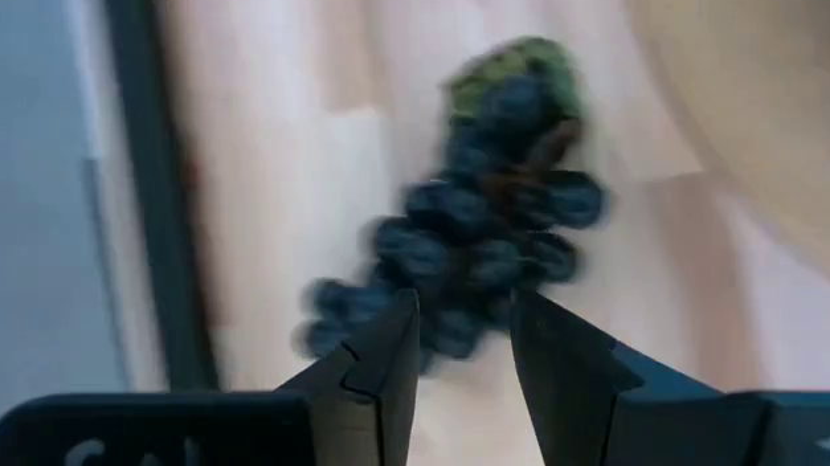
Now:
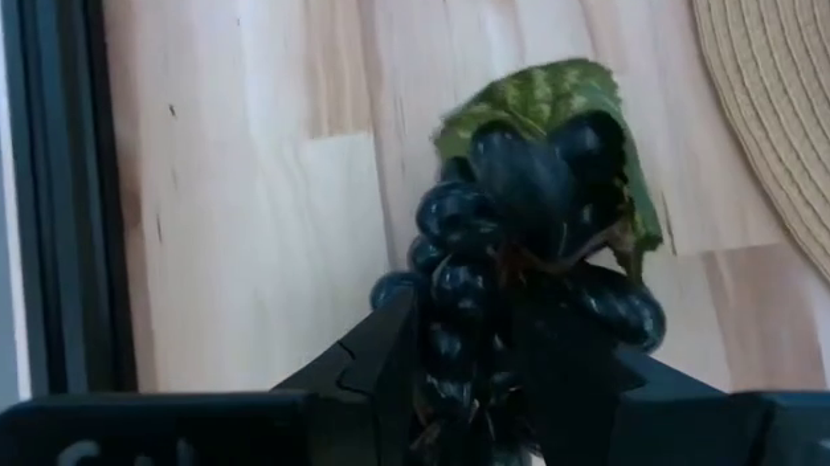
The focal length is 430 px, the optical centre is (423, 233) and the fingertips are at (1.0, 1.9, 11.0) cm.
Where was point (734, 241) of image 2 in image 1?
[670, 170]
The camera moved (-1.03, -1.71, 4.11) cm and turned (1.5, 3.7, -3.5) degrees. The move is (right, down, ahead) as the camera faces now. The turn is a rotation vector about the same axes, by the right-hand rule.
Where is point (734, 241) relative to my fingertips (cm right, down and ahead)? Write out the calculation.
Match in image 1: (670, 170)
Lens distortion: small
Without the rotation = (670, 170) rotated by (-1.5, -3.7, 3.5) degrees = (637, 197)
Parallax in x = 637 - 734 = -97 px
Pixels from centre = 637 - 423 = 214 px
Depth = (focal length · move right - pixels from centre · move ahead) / parallax = (430 · (-1.03) - 214 · 4.11) / (-97) = (-442.9 - 879.54) / (-97) = -1322.44 / (-97) = 13.6 cm
Right of the camera = (x - centre x) · depth / focal length = (734 - 423) · 13.6 / 430 = 9.8 cm
Down from the camera = (y - centre y) · depth / focal length = (241 - 233) · 13.6 / 430 = 0.3 cm
From the fingertips = (right, down, depth) - fingertips = (9.8, 0.3, 13.6) - (1.0, 1.9, 11.0) = (8.8, -1.6, 2.6) cm
Would closing now pinch that exact spot? no
